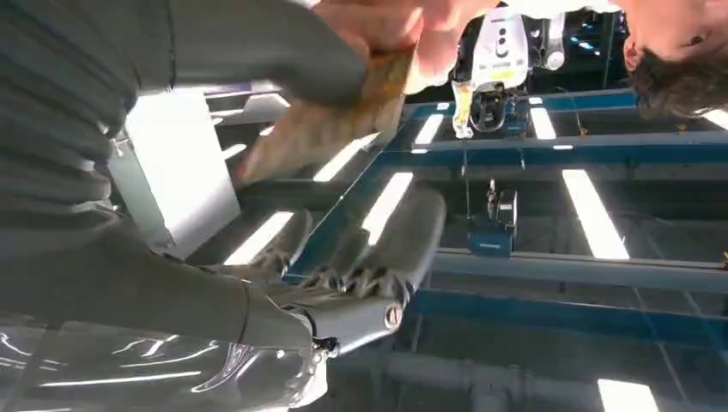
The image puts the spot at pixel x=431, y=305 at a depth of 2.22 metres.
The distance separating the spot at pixel x=682, y=269 and the spot at pixel x=664, y=161 is roughly 2.26 metres.
Compared with the spot at pixel x=496, y=46, the spot at pixel x=500, y=303 is farther from the lens by 0.30 metres.
The camera sees the spot at pixel x=529, y=273 at a depth of 2.35 metres.
The distance between the lens and the spot at pixel x=664, y=161 is 3.71 metres.
As the crow flies, the spot at pixel x=496, y=46 to the spot at pixel x=529, y=273 is 1.39 metres.
